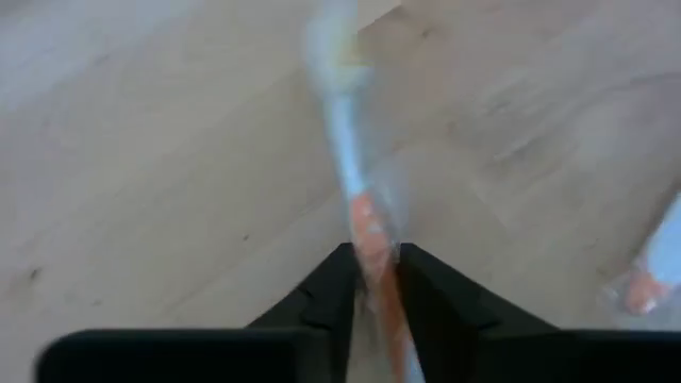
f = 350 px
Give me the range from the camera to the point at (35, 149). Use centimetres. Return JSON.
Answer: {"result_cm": 11.2}
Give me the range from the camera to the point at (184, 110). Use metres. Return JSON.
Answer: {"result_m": 0.115}
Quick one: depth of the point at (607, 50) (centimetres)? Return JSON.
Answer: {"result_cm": 12.2}
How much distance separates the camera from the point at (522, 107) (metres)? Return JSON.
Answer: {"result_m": 0.117}
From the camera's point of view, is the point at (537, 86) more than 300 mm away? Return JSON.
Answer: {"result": false}
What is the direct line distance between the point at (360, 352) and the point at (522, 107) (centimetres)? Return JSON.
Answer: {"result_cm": 9.5}
